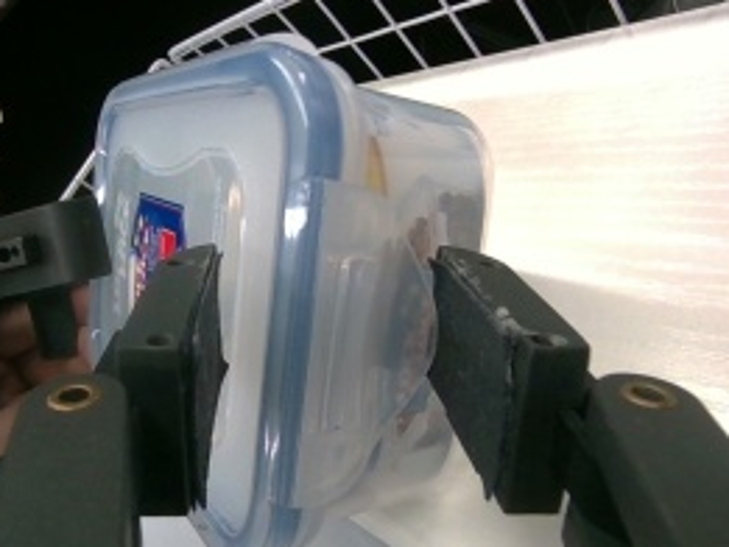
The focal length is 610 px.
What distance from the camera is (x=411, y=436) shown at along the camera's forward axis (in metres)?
0.13

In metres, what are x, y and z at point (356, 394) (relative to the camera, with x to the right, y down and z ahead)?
(-0.002, 0.021, 0.103)

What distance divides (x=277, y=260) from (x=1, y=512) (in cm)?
5.3

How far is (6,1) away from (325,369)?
3.703 feet

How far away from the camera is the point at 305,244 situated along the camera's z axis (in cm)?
9.1

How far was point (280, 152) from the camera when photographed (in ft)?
0.30

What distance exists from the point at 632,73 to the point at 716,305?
0.07 metres

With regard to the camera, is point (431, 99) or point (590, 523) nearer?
point (590, 523)

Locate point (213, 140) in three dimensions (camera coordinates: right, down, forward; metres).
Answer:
(-0.030, -0.027, 0.119)

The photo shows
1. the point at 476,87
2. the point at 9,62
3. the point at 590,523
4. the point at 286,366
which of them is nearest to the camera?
the point at 590,523

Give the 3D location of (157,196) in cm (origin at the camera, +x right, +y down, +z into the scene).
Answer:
(-5.6, -2.1, 15.9)

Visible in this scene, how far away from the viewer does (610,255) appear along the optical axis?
0.15m

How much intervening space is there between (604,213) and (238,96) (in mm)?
100

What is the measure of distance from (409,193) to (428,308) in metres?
0.02

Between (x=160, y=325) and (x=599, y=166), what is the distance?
13.0cm

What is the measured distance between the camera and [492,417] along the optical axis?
8.5 cm

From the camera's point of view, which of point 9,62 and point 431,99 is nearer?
point 431,99

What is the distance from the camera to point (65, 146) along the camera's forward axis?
106.6 cm

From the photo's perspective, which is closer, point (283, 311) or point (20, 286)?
point (283, 311)

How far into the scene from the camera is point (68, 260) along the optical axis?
0.512 feet

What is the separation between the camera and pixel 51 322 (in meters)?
0.20

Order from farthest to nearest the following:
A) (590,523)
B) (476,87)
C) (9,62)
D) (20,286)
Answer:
(9,62) → (476,87) → (20,286) → (590,523)

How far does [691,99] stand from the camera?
0.511 ft
